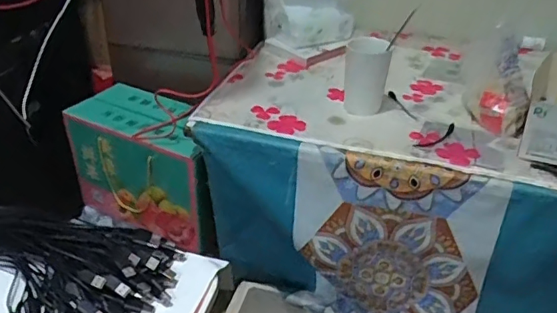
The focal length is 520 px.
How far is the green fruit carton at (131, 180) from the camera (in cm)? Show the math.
Edges: (64, 110), (216, 254)
Actual size ≈ 43.8 cm
Size in pixels = √((216 - 64)² + (254 - 110)²) = 209 px
Depth = focal length × actual size / size in pixels = 520 × 43.8 / 209 = 109.0 cm
